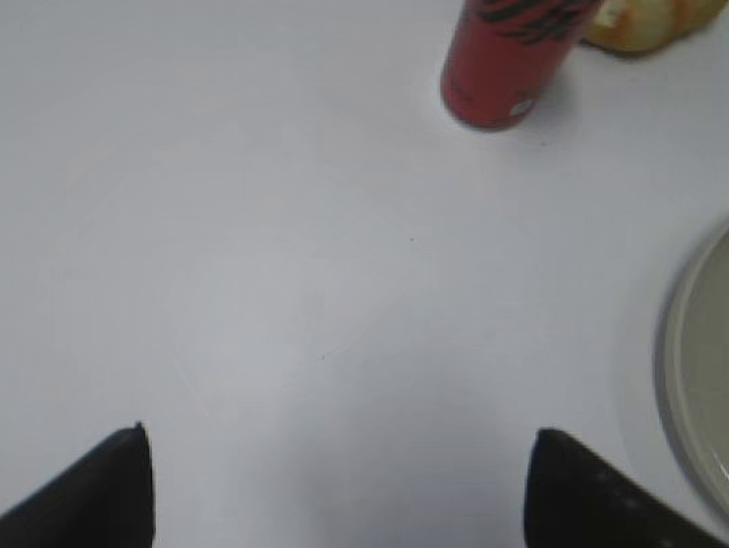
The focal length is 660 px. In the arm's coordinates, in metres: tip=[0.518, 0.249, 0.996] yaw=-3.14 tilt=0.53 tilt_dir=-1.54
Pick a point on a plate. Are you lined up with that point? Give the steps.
Plate: at (708, 346)
Where the gripper would land: (335, 430)
Offset right in the picture ≈ 0.185 m
Offset up in the picture ≈ 0.045 m
Picture right, in the arm's axes = (cos(yaw), sin(yaw)) = (cos(-3.14), sin(-3.14)) = (-1.000, -0.002)
Picture up, in the arm's axes = (-sin(yaw), cos(yaw)) = (0.002, -1.000)
Move = offset right × picture right + offset up × picture up = 0.185 × (-1.000, -0.002) + 0.045 × (0.002, -1.000) = (-0.185, -0.045) m
Goal = tip + move = (0.518, 0.249) + (-0.185, -0.045) = (0.333, 0.204) m
Length of the move = √((-0.185)² + (-0.045)²) = 0.190 m
Lined up (within 0.02 m)? 0.190 ≥ 0.02, so no
